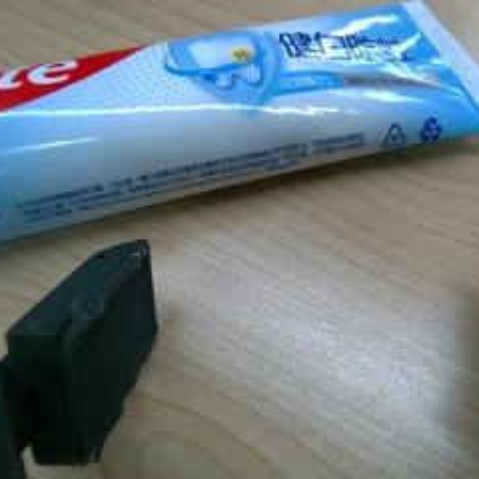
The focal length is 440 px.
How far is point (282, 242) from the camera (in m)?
0.115
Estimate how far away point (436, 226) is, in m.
0.117
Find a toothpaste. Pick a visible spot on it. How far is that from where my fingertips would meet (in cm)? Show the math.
Where the fingertips would meet: pixel (321, 264), depth ≈ 11.2 cm
Toothpaste: pixel (20, 152), depth ≈ 9.2 cm
Ahead = object depth − fingertip depth = 9.2 − 11.2 = -2.0 cm
Right of the fingertips ≈ -6.6 cm
Down from the fingertips ≈ -2.5 cm
Distance = √(ahead² + right² + down²) = √((-2.0)² + (-6.6)² + (-2.5)²) = 7.3 cm
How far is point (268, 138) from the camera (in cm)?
10.5
